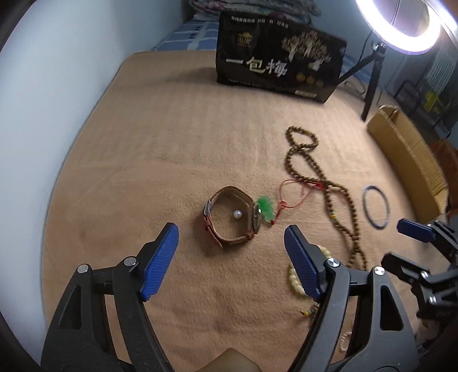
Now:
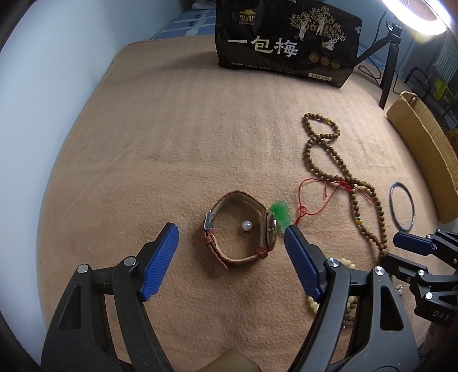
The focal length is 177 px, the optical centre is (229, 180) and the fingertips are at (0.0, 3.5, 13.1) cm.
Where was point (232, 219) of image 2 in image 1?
[226, 209]
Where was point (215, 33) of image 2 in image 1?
[216, 53]
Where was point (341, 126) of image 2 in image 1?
[320, 137]
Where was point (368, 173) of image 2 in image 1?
[343, 177]
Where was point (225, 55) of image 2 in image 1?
[223, 73]
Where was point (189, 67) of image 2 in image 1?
[192, 81]
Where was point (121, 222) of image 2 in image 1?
[132, 211]
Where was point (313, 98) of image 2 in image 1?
[298, 113]
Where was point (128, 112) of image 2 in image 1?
[137, 118]
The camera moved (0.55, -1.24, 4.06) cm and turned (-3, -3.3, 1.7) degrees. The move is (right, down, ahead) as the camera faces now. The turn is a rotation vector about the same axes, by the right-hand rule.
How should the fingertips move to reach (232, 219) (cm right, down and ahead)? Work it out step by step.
Same point in image 1: (226, 209)
Lens distortion: small
With the camera's turn undone = (226, 209) rotated by (3, 3.3, -1.7) degrees = (237, 199)
Shift in y = 199 - 219 = -20 px
Pixels from centre = 199 - 180 = 19 px
Depth = (focal length * move down - pixels from centre * move ahead) / shift = (177 * (-1.24) - 19 * 4.06) / (-20) = (-219.48 - 77.14) / (-20) = -296.62 / (-20) = 14.8 cm
Right of the camera = (x - centre x) * depth / focal length = (232 - 229) * 14.8 / 177 = 0.3 cm
Down from the camera = (y - centre y) * depth / focal length = (219 - 180) * 14.8 / 177 = 3.3 cm
Offset = (right, down, depth) - fingertips = (0.3, 3.3, 14.8) - (0.0, 3.5, 13.1) = (0.3, -0.2, 1.7) cm
If I closed now, would that point be between the fingertips? no
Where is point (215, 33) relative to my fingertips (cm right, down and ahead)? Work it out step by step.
Same point in image 1: (216, 53)
Lens distortion: too large to triangulate
Estimated depth ~ 19.8 cm
Right of the camera ~ -2.2 cm
Down from the camera ~ -22.2 cm
Offset = (right, down, depth) - fingertips = (-2.2, -22.2, 19.8) - (0.0, 3.5, 13.1) = (-2.2, -25.7, 6.7) cm
If I closed now, would that point be between the fingertips? no
